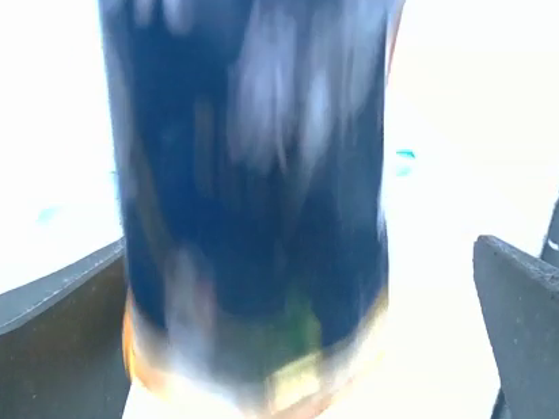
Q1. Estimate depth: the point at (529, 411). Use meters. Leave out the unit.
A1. 0.111

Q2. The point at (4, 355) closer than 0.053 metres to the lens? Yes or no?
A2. No.

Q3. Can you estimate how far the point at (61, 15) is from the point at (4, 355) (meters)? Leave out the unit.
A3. 0.395

